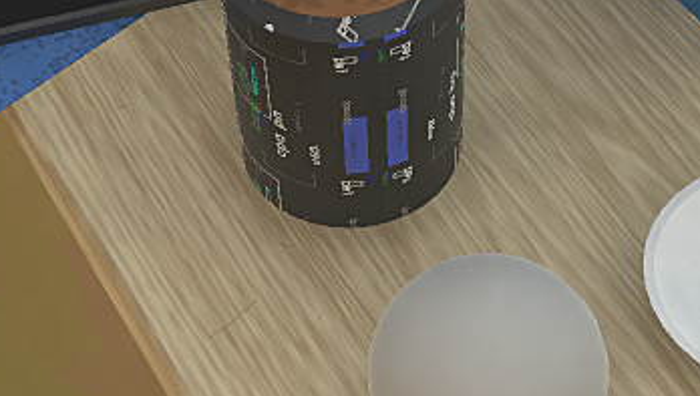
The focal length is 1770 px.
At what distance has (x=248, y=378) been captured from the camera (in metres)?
0.510

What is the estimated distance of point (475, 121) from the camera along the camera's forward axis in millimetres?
566

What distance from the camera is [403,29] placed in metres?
0.472

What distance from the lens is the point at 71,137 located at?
0.568 meters

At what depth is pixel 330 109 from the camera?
492 millimetres
